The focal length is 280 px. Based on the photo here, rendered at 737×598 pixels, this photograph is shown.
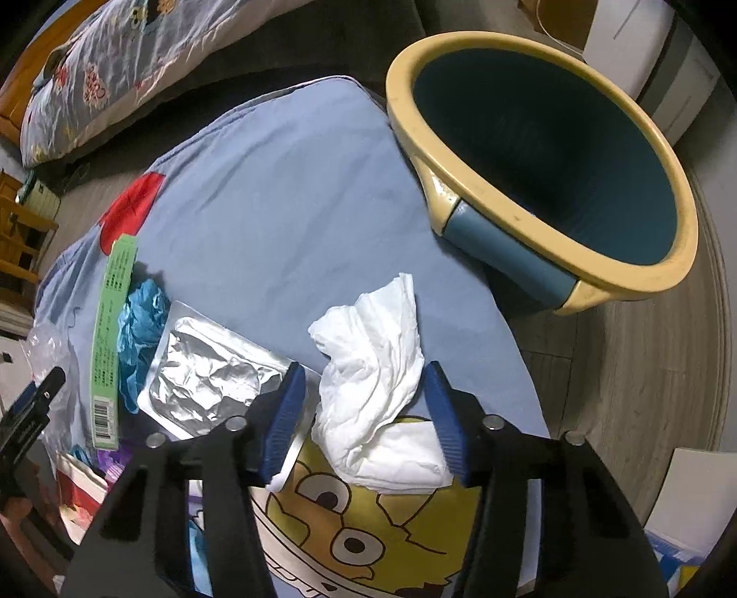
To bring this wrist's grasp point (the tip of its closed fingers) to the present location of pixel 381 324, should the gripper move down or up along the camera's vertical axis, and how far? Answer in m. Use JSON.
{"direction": "up", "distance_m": 0.027}

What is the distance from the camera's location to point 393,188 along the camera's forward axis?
143 mm

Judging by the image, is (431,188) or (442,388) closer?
(442,388)

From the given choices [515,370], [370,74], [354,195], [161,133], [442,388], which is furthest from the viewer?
[161,133]

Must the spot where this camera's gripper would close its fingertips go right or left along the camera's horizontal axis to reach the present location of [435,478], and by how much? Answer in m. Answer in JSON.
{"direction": "right", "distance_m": 0.029}

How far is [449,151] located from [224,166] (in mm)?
152

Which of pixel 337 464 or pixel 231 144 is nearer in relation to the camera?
pixel 337 464

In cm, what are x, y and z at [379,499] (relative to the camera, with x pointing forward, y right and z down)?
(11.0, 0.7, 9.4)

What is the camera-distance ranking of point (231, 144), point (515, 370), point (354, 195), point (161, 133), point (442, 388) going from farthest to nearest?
point (161, 133), point (231, 144), point (354, 195), point (515, 370), point (442, 388)

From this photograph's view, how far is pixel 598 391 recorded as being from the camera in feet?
0.98

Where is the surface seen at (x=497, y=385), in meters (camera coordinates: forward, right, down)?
(0.115, 0.060, 0.038)

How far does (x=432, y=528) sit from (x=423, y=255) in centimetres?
13.7

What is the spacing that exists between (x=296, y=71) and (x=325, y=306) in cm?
71.8

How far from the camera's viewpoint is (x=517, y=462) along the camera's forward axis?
5.6cm

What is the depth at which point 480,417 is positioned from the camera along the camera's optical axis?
78 millimetres

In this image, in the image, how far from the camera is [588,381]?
1.007 ft

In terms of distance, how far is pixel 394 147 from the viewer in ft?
0.49

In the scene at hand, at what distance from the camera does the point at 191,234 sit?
0.529 ft

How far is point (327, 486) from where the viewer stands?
0.12 meters

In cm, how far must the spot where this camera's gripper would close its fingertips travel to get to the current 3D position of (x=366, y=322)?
3.1

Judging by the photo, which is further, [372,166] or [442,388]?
[372,166]

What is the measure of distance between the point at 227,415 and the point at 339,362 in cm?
6.1

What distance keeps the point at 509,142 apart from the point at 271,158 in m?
0.27

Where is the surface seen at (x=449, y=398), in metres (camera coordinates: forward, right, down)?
(0.089, 0.029, 0.033)

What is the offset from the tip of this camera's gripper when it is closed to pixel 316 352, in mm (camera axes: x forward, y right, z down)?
(2, -24, -12)

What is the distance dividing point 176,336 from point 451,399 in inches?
5.26

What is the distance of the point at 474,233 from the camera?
114 millimetres
